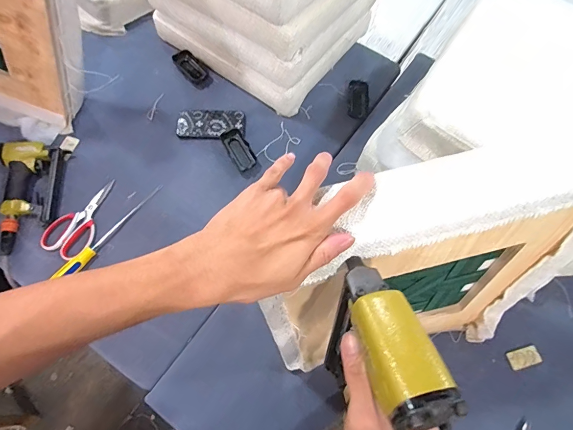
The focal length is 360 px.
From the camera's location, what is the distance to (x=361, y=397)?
26.4 cm

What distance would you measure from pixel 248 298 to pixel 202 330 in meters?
0.48

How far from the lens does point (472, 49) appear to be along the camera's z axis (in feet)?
2.16

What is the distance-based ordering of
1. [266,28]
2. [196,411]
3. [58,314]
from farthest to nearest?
1. [266,28]
2. [196,411]
3. [58,314]

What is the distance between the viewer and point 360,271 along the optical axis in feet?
1.01

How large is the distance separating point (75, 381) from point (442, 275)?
4.674ft

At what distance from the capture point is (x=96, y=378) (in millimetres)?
1339

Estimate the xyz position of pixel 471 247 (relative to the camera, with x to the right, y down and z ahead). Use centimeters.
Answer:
(19.6, 3.5, 37.7)

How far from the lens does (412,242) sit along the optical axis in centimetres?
32.8

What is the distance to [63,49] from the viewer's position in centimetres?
69.8

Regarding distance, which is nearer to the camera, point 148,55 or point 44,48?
point 44,48

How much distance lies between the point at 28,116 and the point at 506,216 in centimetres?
103.2

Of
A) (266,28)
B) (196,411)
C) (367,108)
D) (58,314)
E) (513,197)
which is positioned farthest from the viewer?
(367,108)

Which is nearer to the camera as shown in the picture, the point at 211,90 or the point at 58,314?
the point at 58,314

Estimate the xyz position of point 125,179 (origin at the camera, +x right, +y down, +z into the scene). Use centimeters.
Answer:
(-37.0, -8.2, 81.7)

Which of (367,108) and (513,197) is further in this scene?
(367,108)

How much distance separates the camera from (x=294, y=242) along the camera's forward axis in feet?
0.94

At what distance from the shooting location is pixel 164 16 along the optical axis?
0.93 meters

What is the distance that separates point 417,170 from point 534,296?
57.8 cm

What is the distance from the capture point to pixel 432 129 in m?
0.61

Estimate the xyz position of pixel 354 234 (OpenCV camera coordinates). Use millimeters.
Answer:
(59, 17, 310)

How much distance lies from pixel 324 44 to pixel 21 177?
2.499 ft

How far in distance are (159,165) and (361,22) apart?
2.163ft
